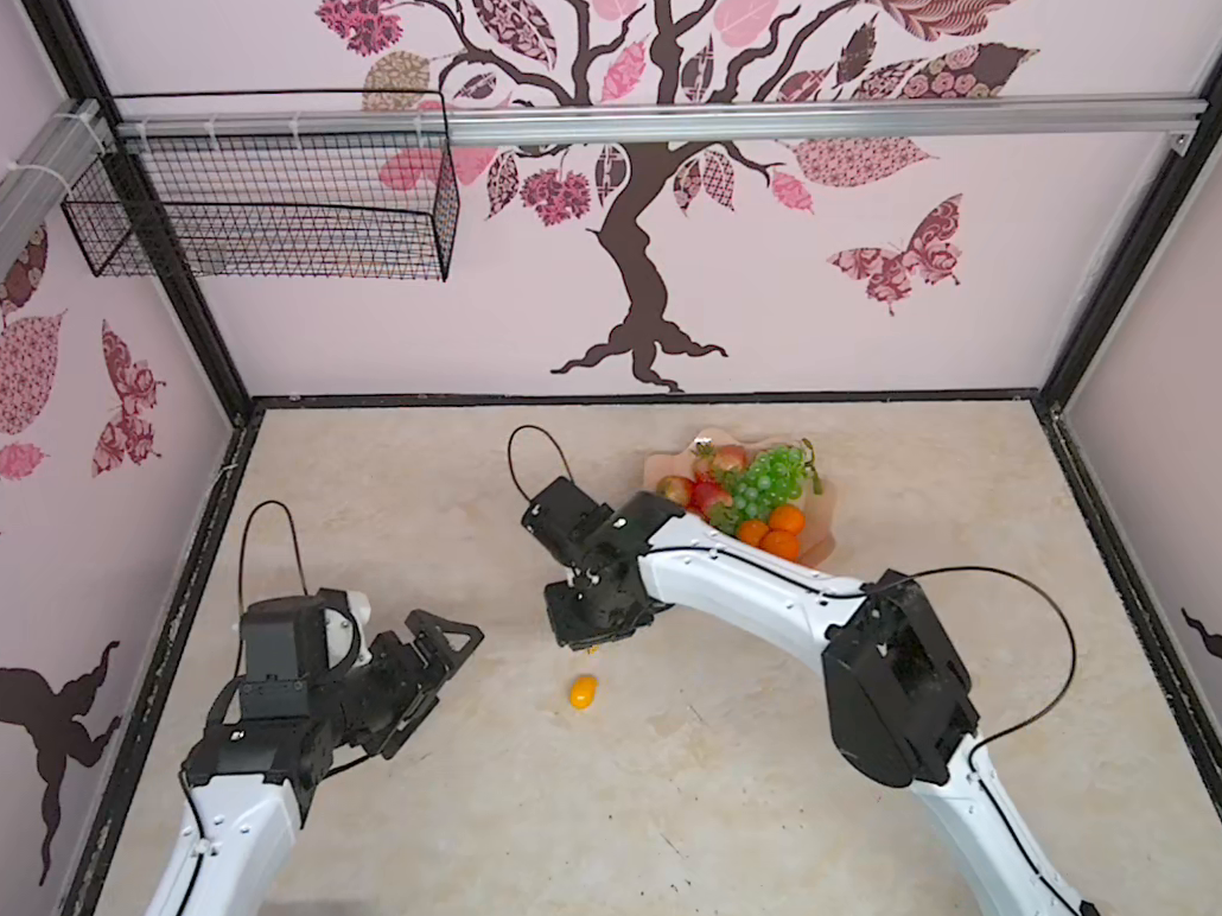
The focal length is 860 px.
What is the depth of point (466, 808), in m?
0.875
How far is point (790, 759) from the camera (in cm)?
90.8
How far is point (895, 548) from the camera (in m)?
1.078
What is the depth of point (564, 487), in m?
0.790
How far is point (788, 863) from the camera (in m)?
0.841
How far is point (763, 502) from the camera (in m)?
1.057
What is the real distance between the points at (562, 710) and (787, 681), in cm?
25.1
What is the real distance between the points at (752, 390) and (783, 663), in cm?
45.2
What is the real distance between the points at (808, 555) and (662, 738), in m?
0.283
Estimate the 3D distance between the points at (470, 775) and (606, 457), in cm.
45.6
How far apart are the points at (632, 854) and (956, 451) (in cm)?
68.9
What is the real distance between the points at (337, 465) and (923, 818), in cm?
84.4
